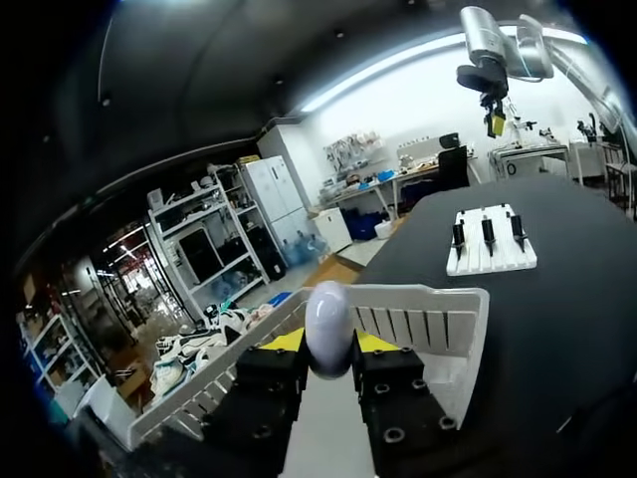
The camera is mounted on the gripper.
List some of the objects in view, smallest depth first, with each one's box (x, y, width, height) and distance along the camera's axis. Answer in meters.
1. gray plastic basket: [127, 285, 362, 164]; 0.167 m
2. black screwdriver: [482, 216, 14, 41]; 0.288 m
3. black screwdriver: [453, 223, 12, 37]; 0.340 m
4. black office chair: [437, 146, 32, 45]; 1.816 m
5. white cabinet: [313, 208, 39, 45]; 3.010 m

